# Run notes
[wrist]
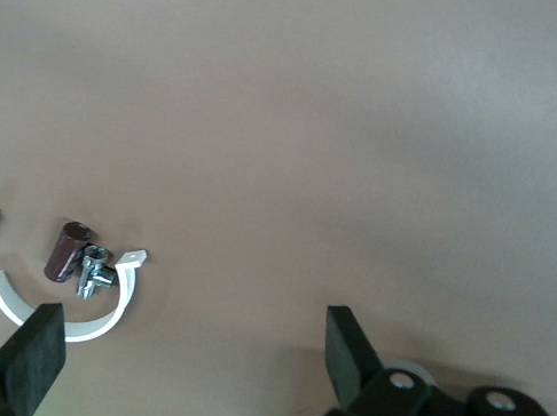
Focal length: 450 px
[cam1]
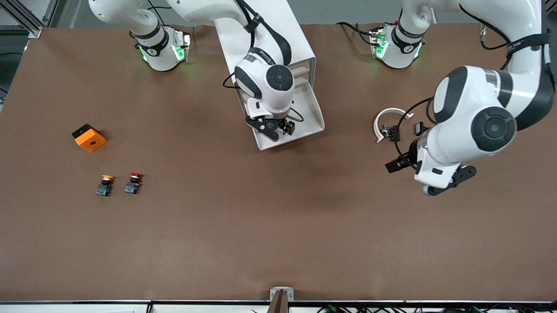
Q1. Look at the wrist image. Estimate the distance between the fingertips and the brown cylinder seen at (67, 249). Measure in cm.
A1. ~32.7 centimeters

